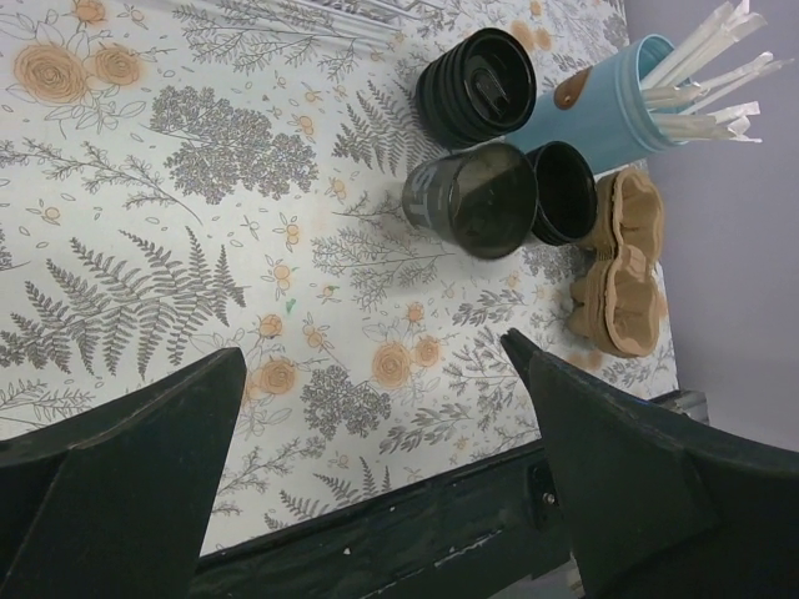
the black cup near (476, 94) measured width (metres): 0.11
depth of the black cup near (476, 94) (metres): 0.44
